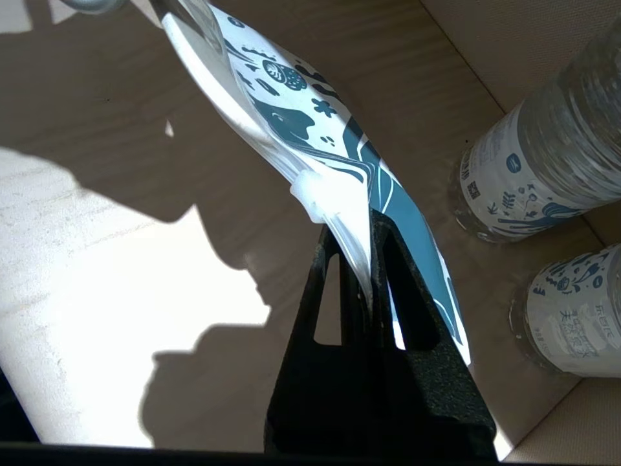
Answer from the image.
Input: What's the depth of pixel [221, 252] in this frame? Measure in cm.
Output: 23.7
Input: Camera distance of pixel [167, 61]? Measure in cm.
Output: 26.4
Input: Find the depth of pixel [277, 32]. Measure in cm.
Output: 28.7
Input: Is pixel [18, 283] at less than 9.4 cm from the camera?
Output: No.
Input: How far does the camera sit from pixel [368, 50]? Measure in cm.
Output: 29.8
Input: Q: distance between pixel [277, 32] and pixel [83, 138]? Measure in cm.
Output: 14.4
